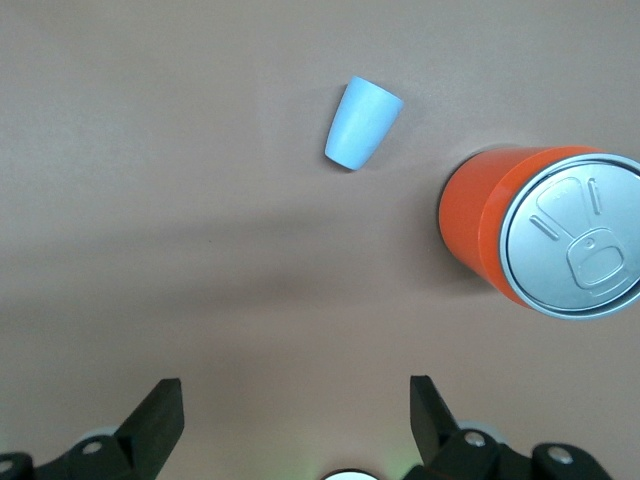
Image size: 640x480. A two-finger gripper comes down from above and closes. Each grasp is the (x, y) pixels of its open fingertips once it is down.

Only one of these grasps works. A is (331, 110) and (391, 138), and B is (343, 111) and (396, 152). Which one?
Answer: A

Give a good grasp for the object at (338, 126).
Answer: [[335, 98], [388, 140]]

